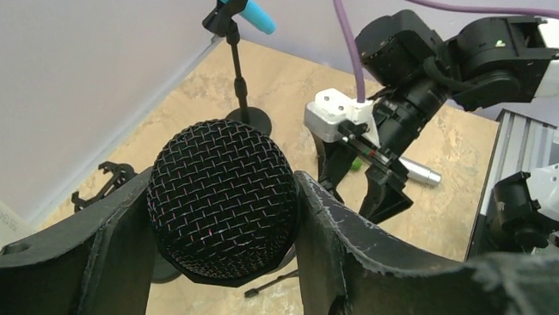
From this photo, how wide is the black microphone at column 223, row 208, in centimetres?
I'd estimate 4.7 centimetres.
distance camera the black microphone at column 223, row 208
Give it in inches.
The depth is 4.3 inches.
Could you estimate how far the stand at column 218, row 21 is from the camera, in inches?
Maybe 23.3 inches.
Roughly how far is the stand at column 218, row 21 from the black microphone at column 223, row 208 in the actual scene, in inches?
The distance is about 20.3 inches.
